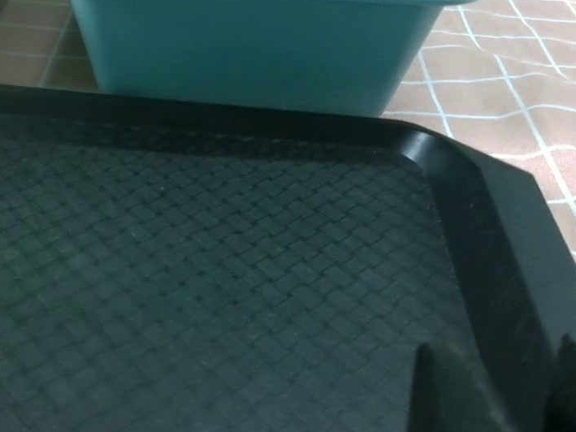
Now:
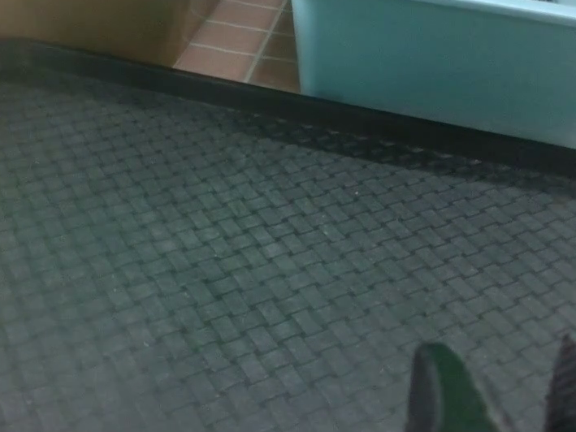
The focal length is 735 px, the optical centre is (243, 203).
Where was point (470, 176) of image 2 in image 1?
[273, 156]
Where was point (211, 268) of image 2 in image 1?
[12, 291]
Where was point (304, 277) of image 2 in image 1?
[112, 284]
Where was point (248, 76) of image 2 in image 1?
[42, 79]
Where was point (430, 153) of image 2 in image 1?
[233, 138]
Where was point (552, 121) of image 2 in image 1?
[343, 92]
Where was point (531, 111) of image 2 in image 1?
[323, 85]
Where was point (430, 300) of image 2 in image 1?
[240, 286]
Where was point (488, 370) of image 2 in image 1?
[299, 347]
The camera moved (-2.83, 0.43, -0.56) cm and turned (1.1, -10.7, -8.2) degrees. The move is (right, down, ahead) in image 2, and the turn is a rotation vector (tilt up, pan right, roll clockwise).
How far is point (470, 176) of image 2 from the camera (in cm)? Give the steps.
Same point in image 1: (273, 156)
Lens distortion: small
Without the rotation = (273, 156) rotated by (-1.1, 10.7, 8.2) degrees = (418, 184)
Disparity in x = 418 - 470 = -52 px
Pixels from centre = 418 - 243 = 175 px
Depth = (focal length * move right - pixels from centre * move ahead) / disparity = (735 * (-2.83) - 175 * (-0.56)) / (-52) = (-2080.05 - (-98)) / (-52) = -1982.05 / (-52) = 38.1 cm
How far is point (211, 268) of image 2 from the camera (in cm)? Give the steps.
Same point in image 1: (12, 291)
Lens distortion: small
Without the rotation = (12, 291) rotated by (-1.1, 10.7, 8.2) degrees = (145, 278)
Disparity in x = 145 - 211 = -66 px
Pixels from centre = 145 - 243 = -98 px
Depth = (focal length * move right - pixels from centre * move ahead) / disparity = (735 * (-2.83) - (-98) * (-0.56)) / (-66) = (-2080.05 - 54.88) / (-66) = -2134.93 / (-66) = 32.3 cm
